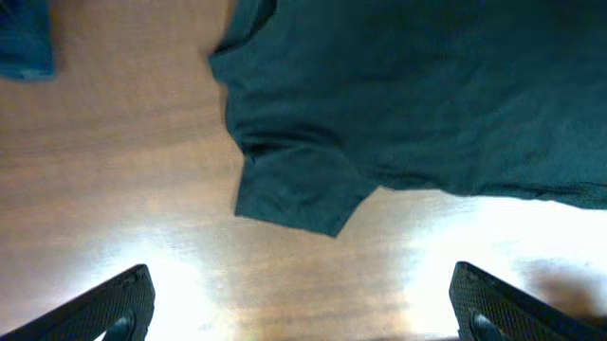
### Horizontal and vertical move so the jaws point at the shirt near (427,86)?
right by 0.131 metres; up by 0.009 metres

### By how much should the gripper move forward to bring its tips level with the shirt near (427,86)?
0.263 metres

